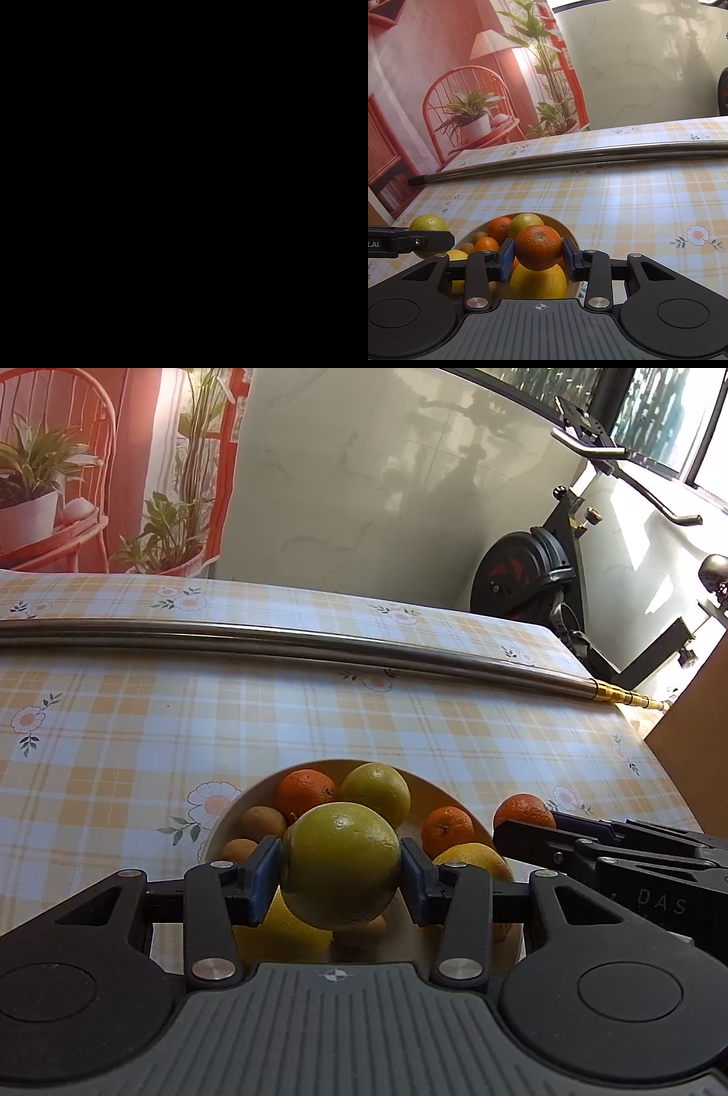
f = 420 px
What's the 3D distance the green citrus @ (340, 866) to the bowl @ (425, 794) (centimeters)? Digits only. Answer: 17.7
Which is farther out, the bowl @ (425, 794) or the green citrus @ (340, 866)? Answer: bowl
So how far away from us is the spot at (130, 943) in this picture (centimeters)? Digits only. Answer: 6.2
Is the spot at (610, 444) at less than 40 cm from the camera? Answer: nope
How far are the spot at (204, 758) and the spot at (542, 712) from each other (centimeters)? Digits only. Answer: 37.6
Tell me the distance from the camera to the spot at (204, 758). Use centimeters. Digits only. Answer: 28.5
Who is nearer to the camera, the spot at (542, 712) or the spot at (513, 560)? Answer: spot at (542, 712)
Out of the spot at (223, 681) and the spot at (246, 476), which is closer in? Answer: spot at (223, 681)
